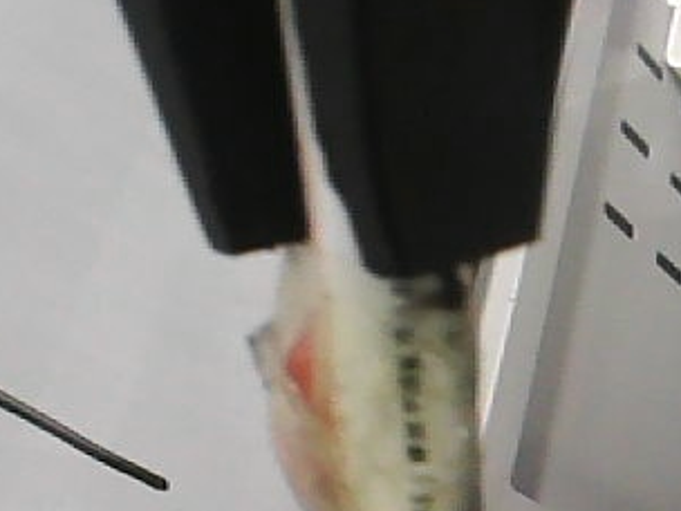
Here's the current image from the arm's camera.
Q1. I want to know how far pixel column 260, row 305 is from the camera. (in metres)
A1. 0.302 metres or so.

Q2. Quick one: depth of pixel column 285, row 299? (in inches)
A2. Somewhere near 4.6 inches.

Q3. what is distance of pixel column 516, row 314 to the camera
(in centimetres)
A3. Roughly 37.2 centimetres from the viewpoint.

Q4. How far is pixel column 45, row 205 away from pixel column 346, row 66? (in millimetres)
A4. Just about 186 millimetres.

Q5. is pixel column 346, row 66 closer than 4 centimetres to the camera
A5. No

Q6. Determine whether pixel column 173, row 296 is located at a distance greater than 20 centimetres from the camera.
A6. Yes

